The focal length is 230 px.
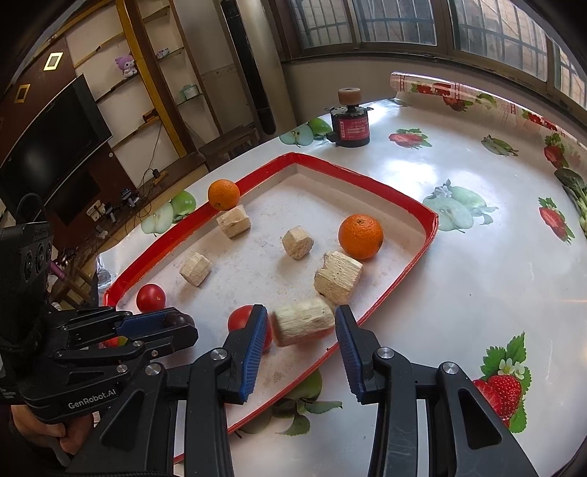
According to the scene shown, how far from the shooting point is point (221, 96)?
1681mm

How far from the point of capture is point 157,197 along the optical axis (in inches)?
57.95

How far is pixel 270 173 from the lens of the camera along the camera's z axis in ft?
0.922

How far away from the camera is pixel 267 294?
7.15 inches

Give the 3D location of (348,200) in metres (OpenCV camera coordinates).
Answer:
(0.058, -0.041, 0.235)

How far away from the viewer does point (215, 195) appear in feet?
0.741

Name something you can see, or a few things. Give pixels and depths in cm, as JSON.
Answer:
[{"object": "tablecloth", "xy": [477, 257], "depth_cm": 15.3}, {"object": "blurred pale cylinder block", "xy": [304, 325], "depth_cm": 12.1}]

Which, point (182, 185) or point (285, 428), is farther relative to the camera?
point (182, 185)

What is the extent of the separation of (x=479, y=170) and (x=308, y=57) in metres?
1.791

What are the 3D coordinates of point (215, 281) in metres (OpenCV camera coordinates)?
(-0.074, 0.040, 0.203)

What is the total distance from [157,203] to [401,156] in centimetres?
169.8

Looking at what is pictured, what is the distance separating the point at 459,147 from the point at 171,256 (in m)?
0.451

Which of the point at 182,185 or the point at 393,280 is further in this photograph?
the point at 182,185

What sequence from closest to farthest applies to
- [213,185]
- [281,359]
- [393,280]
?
[281,359] < [393,280] < [213,185]

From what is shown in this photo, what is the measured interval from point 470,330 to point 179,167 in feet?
6.642

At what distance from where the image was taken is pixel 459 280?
5.78 inches

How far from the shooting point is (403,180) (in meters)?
0.246

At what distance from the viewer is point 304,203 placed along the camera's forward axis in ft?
0.816
